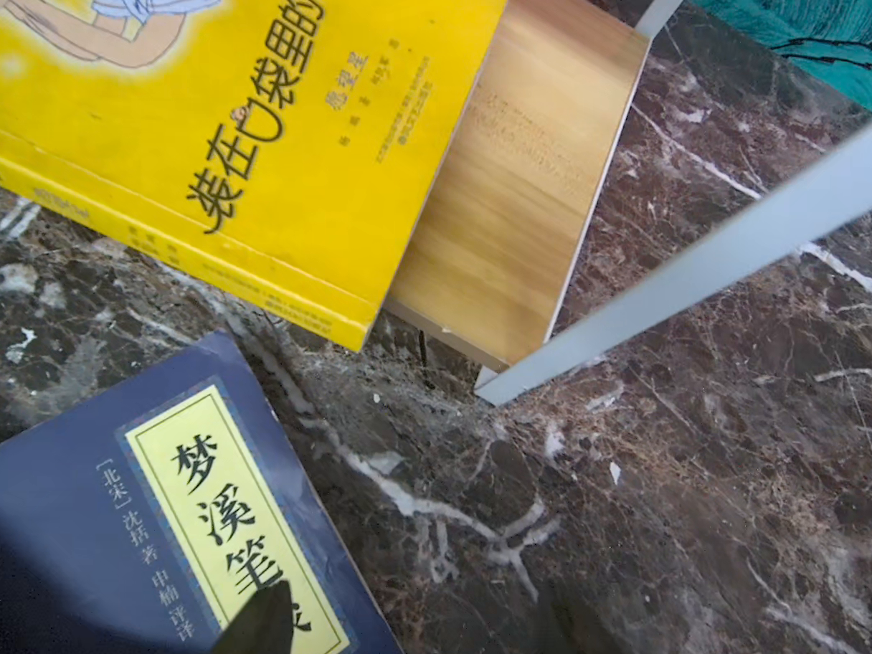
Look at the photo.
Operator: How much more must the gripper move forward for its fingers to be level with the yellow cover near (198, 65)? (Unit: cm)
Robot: About 11.4cm along the axis.
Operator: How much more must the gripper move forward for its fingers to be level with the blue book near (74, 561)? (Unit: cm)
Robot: About 3.9cm along the axis.
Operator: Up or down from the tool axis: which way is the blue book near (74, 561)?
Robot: Shift down.
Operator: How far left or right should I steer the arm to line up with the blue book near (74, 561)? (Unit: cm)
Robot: Approximately 9.8cm left.
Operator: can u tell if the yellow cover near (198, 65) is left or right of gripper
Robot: The answer is left.
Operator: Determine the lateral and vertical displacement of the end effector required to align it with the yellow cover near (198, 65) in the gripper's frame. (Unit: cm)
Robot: It's 6.5cm left and 9.1cm up.
